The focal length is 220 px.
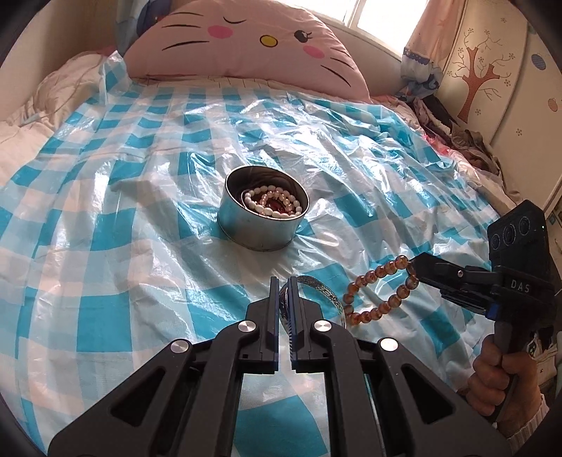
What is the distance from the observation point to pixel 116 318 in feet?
0.424

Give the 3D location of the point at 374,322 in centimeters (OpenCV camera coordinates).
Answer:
(9.4, 9.2, 18.4)

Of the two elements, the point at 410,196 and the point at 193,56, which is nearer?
the point at 410,196

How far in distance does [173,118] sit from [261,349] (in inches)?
20.55

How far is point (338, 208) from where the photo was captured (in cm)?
31.1

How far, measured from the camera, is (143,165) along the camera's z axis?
0.262 metres

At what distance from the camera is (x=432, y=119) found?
3.239ft

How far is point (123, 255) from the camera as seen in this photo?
0.569 feet

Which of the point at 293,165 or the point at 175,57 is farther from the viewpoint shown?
the point at 175,57

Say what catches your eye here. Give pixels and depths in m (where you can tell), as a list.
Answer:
- white pearl strand (270, 200)
- blue-checked plastic sheet (116, 197): 0.217 m

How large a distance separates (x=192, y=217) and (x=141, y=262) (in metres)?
0.076

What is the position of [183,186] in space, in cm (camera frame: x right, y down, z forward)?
(-12.2, -5.4, 25.4)

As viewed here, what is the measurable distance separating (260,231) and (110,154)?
0.929 ft

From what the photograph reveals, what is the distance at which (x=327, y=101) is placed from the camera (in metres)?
0.690

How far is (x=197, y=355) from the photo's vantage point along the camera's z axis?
0.068 meters

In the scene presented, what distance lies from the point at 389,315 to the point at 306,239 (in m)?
0.133

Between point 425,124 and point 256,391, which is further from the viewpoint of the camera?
point 425,124

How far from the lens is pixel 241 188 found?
0.261 meters
